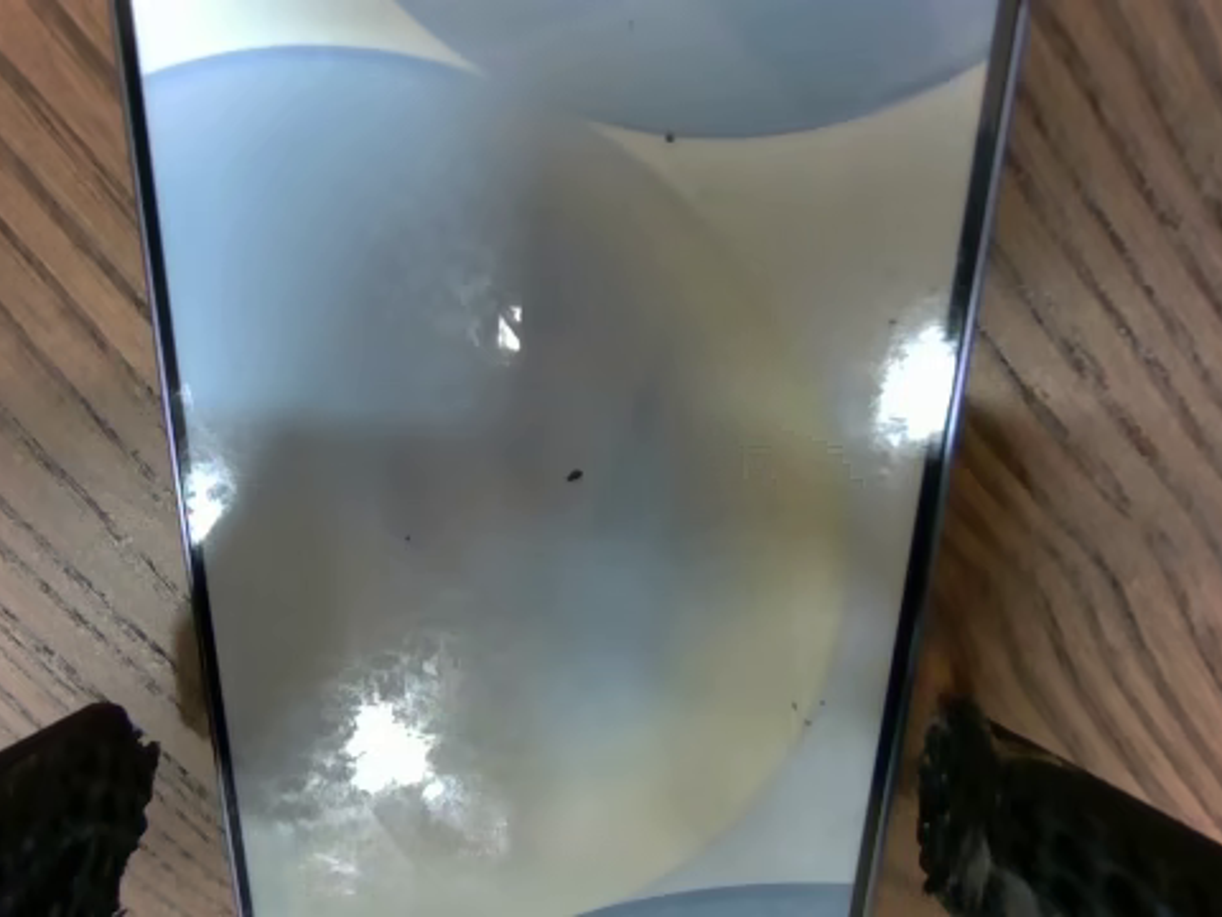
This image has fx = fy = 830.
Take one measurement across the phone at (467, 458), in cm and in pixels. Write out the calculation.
Actual size ≈ 7.9 cm
Opposite edges: (174, 458), (945, 458)
Size in the image = 945 − 174 = 771 px
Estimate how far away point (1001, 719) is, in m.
0.095
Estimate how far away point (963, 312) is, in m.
0.078
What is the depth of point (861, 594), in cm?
8.6
